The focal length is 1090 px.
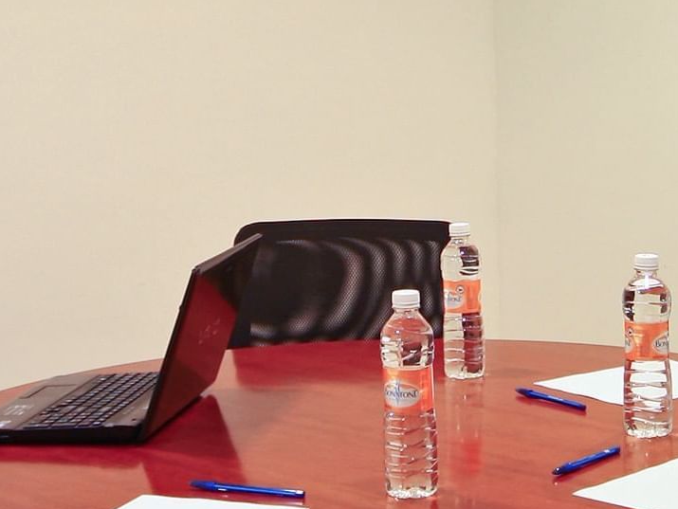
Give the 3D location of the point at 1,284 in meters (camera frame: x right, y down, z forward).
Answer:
(-0.93, 0.08, 2.98)

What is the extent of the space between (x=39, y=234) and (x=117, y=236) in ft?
0.81

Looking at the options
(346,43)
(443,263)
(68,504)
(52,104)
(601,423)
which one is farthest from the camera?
(346,43)

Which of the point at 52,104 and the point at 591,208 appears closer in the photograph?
the point at 52,104

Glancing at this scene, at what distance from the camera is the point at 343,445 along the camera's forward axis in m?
1.50

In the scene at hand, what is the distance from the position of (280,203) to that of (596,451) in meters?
2.27

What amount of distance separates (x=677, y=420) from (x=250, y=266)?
29.7 inches

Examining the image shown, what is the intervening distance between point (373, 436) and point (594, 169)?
2524 mm

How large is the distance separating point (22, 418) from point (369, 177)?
230 cm

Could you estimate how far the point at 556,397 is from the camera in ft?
5.57

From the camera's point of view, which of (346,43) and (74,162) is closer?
(74,162)

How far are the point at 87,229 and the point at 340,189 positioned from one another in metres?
0.95

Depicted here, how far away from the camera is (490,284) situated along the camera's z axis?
166 inches

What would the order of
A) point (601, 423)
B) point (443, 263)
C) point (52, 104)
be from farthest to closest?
point (52, 104) > point (443, 263) > point (601, 423)

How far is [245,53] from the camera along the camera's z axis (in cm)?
346

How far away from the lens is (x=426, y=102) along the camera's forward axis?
3967 mm

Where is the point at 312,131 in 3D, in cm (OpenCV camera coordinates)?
(-9, -41, 365)

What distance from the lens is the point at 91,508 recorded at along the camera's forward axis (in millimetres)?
1261

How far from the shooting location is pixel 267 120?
3532mm

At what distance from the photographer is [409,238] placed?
105 inches

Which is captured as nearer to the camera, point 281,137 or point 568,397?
point 568,397

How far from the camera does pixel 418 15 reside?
392 cm

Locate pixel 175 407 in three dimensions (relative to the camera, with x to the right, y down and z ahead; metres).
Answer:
(-0.25, 0.23, 1.66)
